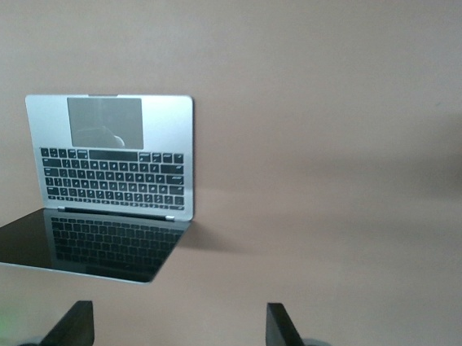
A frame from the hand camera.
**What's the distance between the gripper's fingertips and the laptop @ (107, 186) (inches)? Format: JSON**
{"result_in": 17.5}

